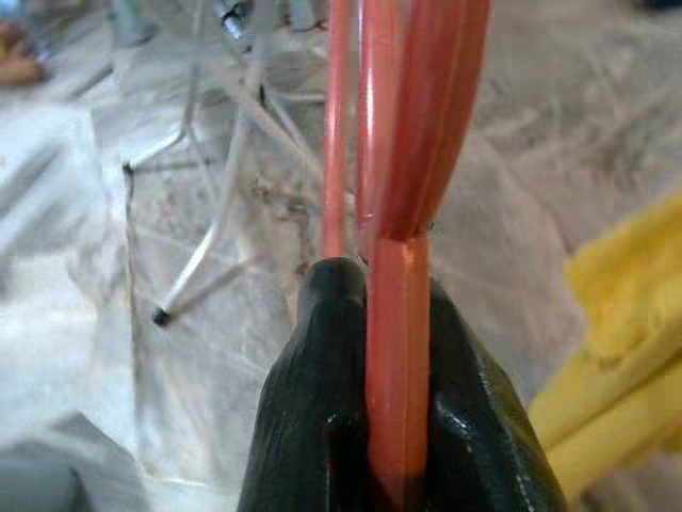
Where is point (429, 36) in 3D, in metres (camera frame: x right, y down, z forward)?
(0.011, -0.027, 0.054)

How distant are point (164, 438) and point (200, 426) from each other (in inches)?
2.46

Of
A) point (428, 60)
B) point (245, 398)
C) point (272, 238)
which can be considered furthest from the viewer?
point (272, 238)

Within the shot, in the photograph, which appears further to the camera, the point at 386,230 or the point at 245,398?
the point at 245,398

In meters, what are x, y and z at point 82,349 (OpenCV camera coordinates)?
(-0.508, 0.181, 0.828)

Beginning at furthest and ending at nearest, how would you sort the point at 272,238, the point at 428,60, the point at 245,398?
the point at 272,238 → the point at 245,398 → the point at 428,60

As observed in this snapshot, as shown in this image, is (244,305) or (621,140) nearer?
(244,305)

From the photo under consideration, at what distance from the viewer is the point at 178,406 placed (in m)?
0.76

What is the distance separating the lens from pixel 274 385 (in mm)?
64

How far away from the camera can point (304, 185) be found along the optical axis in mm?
1059

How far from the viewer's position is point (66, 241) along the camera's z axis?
986 mm

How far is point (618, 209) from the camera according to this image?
959mm

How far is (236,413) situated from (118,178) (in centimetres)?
71.1

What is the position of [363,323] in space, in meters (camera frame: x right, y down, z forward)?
(0.003, 0.011, 0.068)

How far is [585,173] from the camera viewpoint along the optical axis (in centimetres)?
103.4

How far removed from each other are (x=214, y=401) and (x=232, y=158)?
42.6cm

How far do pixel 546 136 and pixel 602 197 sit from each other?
0.781ft

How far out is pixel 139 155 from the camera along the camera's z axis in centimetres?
115.9

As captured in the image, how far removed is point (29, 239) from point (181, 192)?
0.36 meters

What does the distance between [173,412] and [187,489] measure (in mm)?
129

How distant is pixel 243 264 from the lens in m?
0.92

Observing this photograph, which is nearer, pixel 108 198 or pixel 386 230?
pixel 386 230

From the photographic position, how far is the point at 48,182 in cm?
111.1
